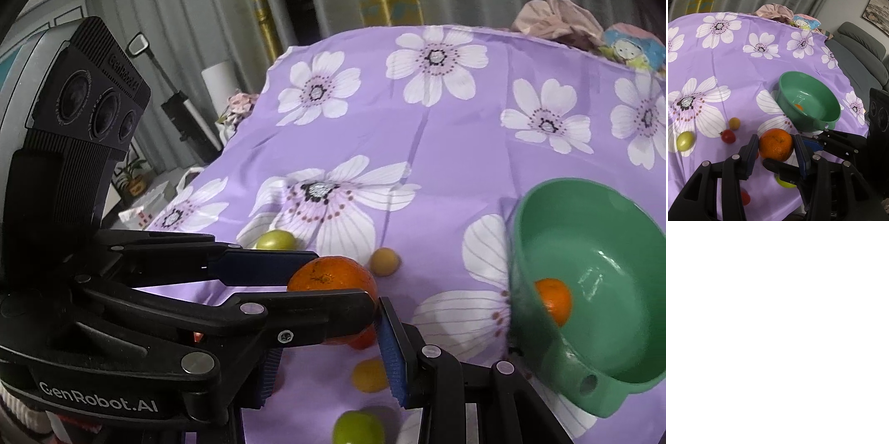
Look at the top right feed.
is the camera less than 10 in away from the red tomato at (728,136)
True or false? true
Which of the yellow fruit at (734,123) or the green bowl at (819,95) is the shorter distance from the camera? the yellow fruit
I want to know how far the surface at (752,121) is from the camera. 24.4 cm
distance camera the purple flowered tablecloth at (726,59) 37.2 cm
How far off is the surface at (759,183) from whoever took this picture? 16.0 cm
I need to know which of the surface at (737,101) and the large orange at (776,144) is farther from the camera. the surface at (737,101)
